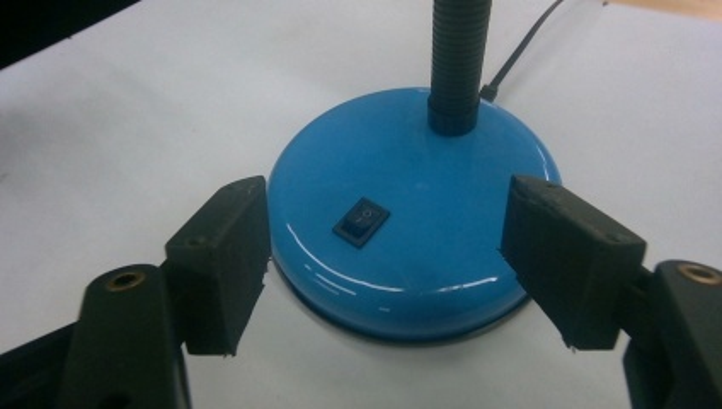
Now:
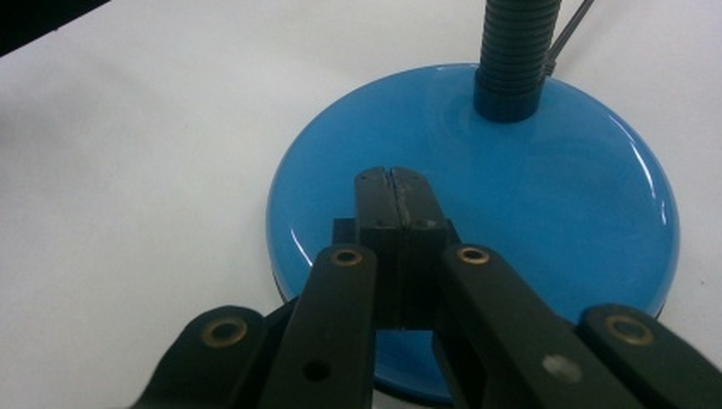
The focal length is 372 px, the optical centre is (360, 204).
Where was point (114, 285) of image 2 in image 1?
[139, 259]
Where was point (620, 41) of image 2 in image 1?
[554, 71]
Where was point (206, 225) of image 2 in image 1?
hidden
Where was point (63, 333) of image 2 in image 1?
hidden
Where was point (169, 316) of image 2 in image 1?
hidden
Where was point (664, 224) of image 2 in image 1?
hidden
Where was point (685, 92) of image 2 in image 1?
[596, 116]
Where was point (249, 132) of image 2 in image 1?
[248, 137]
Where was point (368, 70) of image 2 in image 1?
[349, 88]
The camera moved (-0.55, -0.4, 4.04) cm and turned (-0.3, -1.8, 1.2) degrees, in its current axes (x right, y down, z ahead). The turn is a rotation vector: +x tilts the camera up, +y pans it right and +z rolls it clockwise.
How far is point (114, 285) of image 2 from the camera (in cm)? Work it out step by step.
Same point in image 1: (139, 259)
Lens distortion: small
Without the rotation = (139, 259) rotated by (0.3, 1.8, -1.2) degrees = (156, 260)
Parallax in x = 156 - 114 = 42 px
Pixels from centre = 156 - 360 = -204 px
Depth = (focal length × move right - pixels from centre × move ahead) / parallax = (372 × (-0.55) - (-204) × 4.04) / 42 = (-204.6 - (-824.16)) / 42 = 619.56 / 42 = 14.8 cm
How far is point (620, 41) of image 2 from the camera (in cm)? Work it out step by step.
Same point in image 1: (554, 71)
Lens distortion: small
Without the rotation = (554, 71) rotated by (0.3, 1.8, -1.2) degrees = (567, 62)
Parallax in x = 567 - 620 = -53 px
Pixels from centre = 567 - 360 = 207 px
Depth = (focal length × move right - pixels from centre × move ahead) / parallax = (372 × (-0.55) - 207 × 4.04) / (-53) = (-204.6 - 836.28) / (-53) = -1040.88 / (-53) = 19.6 cm
